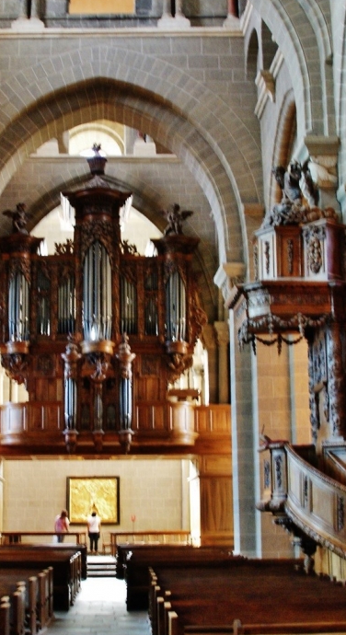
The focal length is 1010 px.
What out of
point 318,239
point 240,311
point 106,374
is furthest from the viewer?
point 106,374

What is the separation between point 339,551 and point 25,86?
10.5 m

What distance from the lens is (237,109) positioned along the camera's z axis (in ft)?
56.4

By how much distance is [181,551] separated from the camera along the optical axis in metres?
15.2

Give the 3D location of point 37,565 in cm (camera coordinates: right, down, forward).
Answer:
(-171, 313, 1264)

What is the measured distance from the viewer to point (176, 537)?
86.0ft

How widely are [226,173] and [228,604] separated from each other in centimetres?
1193

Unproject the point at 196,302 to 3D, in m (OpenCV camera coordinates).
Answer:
(0.51, -0.33, 22.33)

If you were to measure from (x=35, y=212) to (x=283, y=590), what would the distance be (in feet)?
54.7

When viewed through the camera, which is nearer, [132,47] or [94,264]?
[132,47]

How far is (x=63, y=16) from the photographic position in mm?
17642

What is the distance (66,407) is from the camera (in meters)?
21.1

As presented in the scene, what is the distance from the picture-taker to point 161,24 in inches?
688

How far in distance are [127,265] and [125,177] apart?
2250mm

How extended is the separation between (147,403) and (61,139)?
6465 millimetres

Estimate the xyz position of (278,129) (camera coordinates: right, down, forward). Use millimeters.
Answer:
(1591, -2848, 15579)

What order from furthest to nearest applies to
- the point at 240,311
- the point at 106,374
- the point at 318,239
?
the point at 106,374 > the point at 240,311 > the point at 318,239

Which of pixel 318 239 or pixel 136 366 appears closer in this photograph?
pixel 318 239

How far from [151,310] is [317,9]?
10.4 m

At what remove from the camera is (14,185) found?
22.8m

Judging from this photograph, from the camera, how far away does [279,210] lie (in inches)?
461

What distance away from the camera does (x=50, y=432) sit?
69.0 feet
